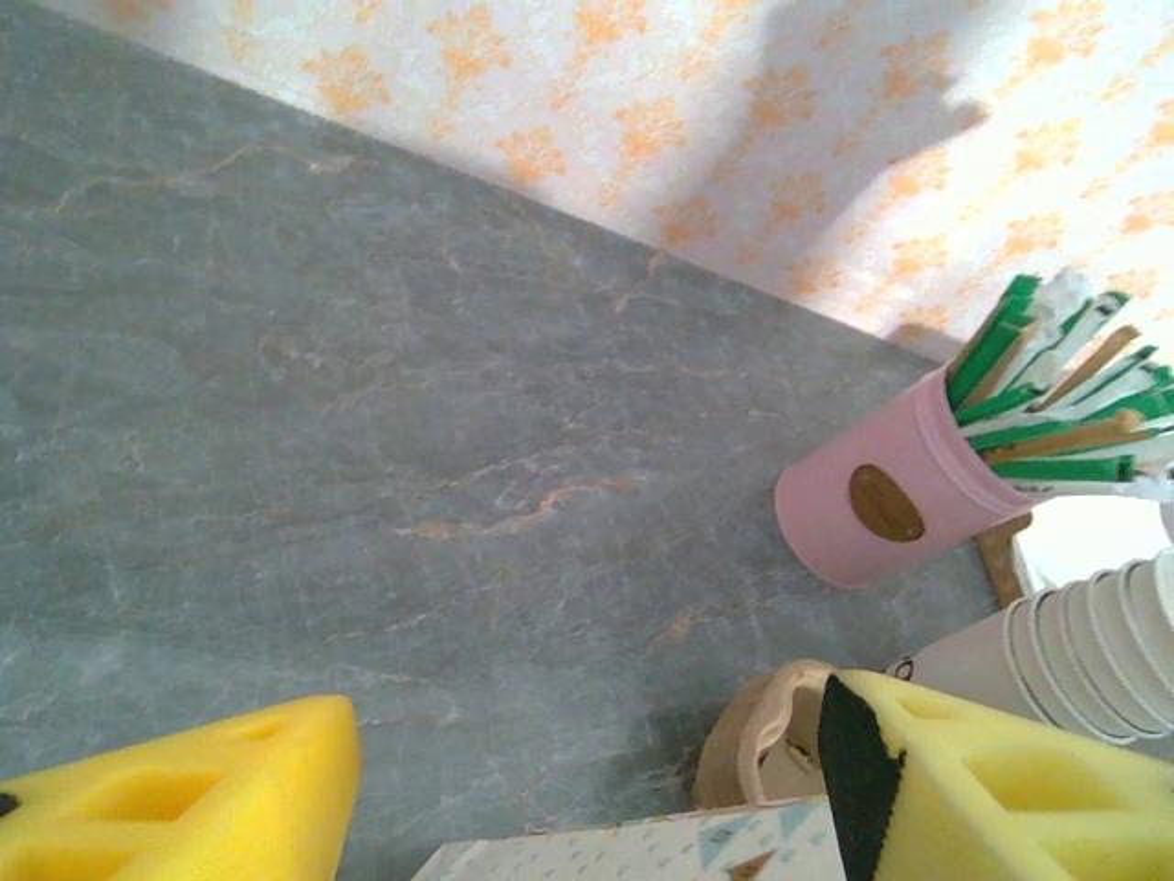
- what is distance of the oval brown label to the camera
(Unit: centimeters)
- Around 46.5 centimeters.
- The oval brown label length? (Unit: centimeters)
- Around 5.6 centimeters.
